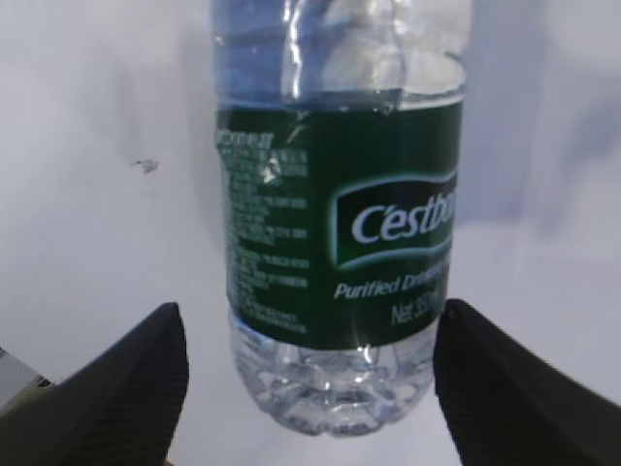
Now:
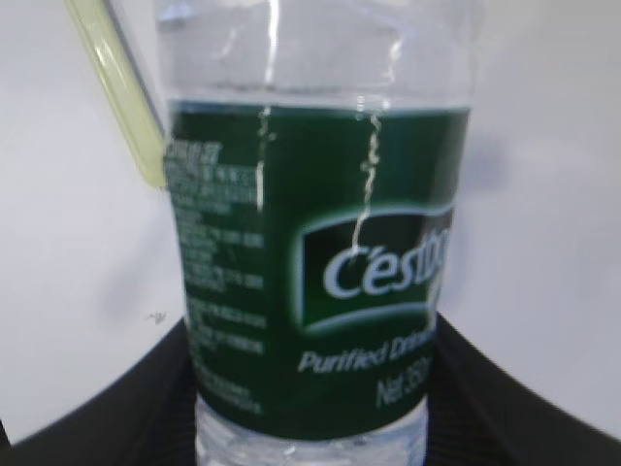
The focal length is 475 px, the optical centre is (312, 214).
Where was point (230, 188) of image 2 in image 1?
moved
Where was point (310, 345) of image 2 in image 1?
moved
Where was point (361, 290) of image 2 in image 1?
moved
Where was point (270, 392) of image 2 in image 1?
moved
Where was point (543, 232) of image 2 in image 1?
out of view
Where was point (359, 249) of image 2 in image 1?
moved
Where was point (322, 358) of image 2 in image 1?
moved
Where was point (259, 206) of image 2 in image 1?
moved
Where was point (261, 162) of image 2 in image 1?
moved
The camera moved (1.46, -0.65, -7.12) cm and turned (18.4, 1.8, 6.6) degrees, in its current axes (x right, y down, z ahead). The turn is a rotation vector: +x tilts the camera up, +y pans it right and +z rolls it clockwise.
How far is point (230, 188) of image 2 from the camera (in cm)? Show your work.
Match in image 1: it moved, so can't triangulate
Depth: about 7.2 cm
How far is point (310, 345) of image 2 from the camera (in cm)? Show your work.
Match in image 1: it moved, so can't triangulate
Depth: about 7.5 cm
